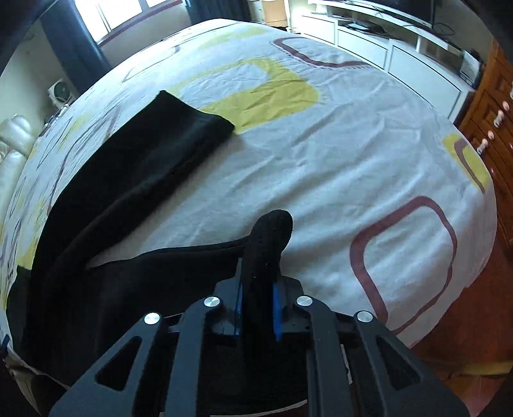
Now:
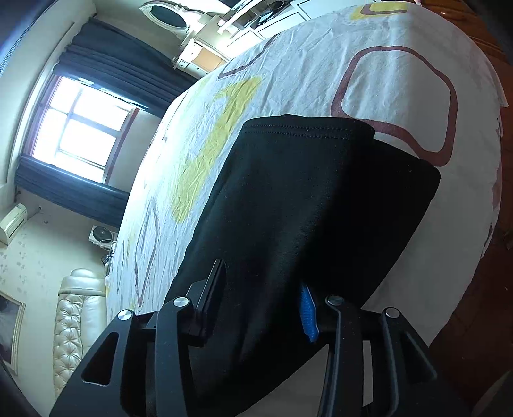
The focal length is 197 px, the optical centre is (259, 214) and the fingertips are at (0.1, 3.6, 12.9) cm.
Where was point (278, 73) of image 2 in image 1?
[340, 116]
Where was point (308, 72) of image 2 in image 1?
[371, 158]
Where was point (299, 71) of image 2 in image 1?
[363, 144]
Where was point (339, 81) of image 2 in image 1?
[386, 213]
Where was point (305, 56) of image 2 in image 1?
[380, 130]
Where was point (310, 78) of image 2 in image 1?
[368, 168]
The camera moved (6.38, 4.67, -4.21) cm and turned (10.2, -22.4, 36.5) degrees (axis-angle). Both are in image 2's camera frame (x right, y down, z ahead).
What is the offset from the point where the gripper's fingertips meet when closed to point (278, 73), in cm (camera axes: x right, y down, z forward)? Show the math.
Match in image 1: (340, 116)
Lens distortion: noticeable, but triangulation still works here
Corrected for the turn = (340, 116) rotated by (-10.2, 22.4, -36.5) degrees = (352, 86)
Shift in x = 352 - 278 = 74 px
Pixels from centre = 352 - 259 = 93 px
Depth = (focal length * move right - pixels from centre * move ahead) / shift = (197 * 6.38 - 93 * (-4.21)) / 74 = (1256.86 - (-391.53)) / 74 = 1648.39 / 74 = 22.3 cm
Right of the camera ~ 2.7 cm
Down from the camera ~ -19.7 cm
From the fingertips = (right, down, depth) - fingertips = (2.7, -19.7, 22.3) - (0.1, 3.6, 12.9) = (2.6, -23.3, 9.4) cm
Between the fingers? no
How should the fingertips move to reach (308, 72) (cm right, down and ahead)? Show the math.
Match in image 1: (371, 158)
Lens distortion: noticeable, but triangulation still works here
Corrected for the turn = (371, 158) rotated by (-10.2, 22.4, -36.5) degrees = (420, 87)
Shift in x = 420 - 308 = 112 px
Pixels from centre = 420 - 259 = 161 px
Depth = (focal length * move right - pixels from centre * move ahead) / shift = (197 * 6.38 - 161 * (-4.21)) / 112 = (1256.86 - (-677.81)) / 112 = 1934.67 / 112 = 17.3 cm
Right of the camera ~ 5.5 cm
Down from the camera ~ -15.9 cm
From the fingertips = (right, down, depth) - fingertips = (5.5, -15.9, 17.3) - (0.1, 3.6, 12.9) = (5.4, -19.5, 4.4) cm
Between the fingers? no
